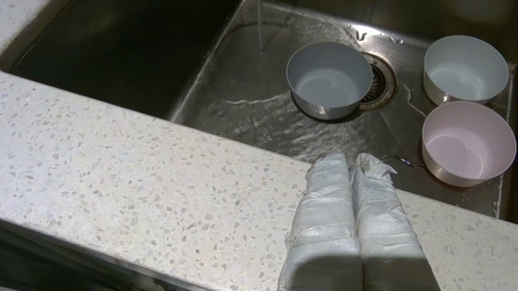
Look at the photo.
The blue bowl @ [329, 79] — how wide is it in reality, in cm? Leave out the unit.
11.9
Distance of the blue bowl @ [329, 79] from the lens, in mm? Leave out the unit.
552
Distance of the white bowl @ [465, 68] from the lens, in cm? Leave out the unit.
56.5
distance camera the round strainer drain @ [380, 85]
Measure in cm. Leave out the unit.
56.3
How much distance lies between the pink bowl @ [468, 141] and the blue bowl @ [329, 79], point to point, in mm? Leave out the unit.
219
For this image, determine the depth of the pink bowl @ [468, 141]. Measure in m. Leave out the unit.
0.508
